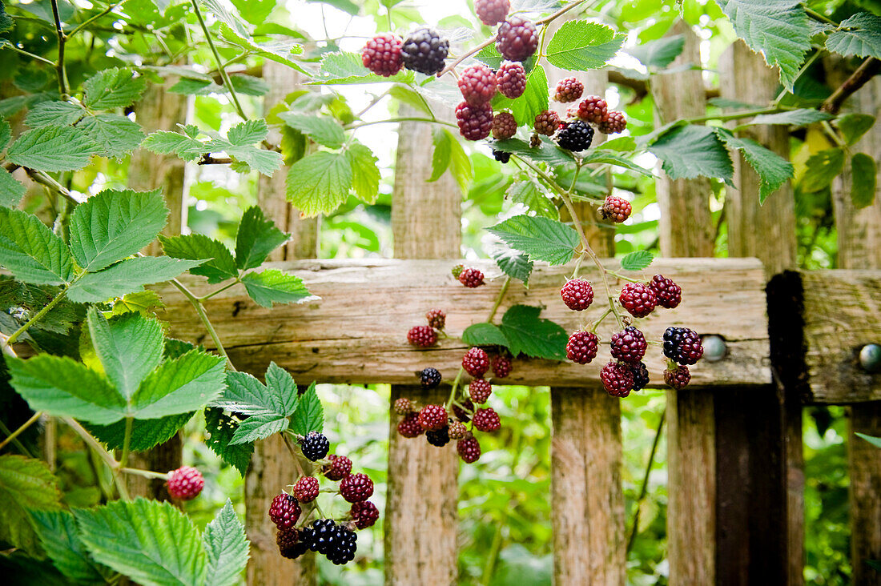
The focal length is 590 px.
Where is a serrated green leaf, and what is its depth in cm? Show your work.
Position in the image: (115, 226)
Opposite edges: (70, 250), (163, 201)
Apparent span = sqrt((163 - 70)^2 + (250 - 201)^2) = 105 px
Physical span: about 5.9 cm
Distance from the camera = focal length * physical span / apparent span = 590 * 5.9 / 105 = 33.2 cm
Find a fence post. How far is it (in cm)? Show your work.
Position in the image: (759, 411)
Opposite edges: (755, 54), (764, 578)
Apparent span = sqrt((764 - 755)^2 + (578 - 54)^2) = 524 px
Physical span: about 50.3 cm
Distance from the camera = focal length * physical span / apparent span = 590 * 50.3 / 524 = 56.6 cm
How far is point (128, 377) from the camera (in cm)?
28.6
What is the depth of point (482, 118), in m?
0.363
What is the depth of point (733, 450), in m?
0.569
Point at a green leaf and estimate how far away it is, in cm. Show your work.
Position in the image: (126, 278)
Opposite edges: (68, 294), (200, 262)
Apparent span = sqrt((200 - 68)^2 + (294 - 262)^2) = 136 px
Physical span: about 7.3 cm
Distance from the camera = focal length * physical span / apparent span = 590 * 7.3 / 136 = 31.7 cm
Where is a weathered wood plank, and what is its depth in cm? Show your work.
Position in the image: (410, 289)
Opposite edges: (167, 320), (762, 320)
Apparent span = 762 - 167 = 595 px
Physical span: about 51.5 cm
Distance from the camera = focal length * physical span / apparent span = 590 * 51.5 / 595 = 51.1 cm
